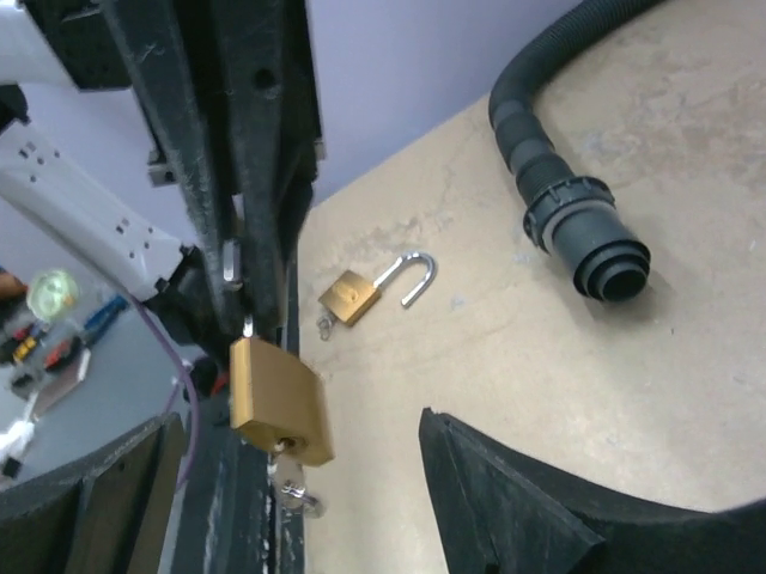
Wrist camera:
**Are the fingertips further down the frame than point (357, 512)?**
No

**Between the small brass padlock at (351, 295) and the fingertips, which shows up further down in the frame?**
The fingertips

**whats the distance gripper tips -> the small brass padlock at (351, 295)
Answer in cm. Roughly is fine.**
Approximately 42 centimeters

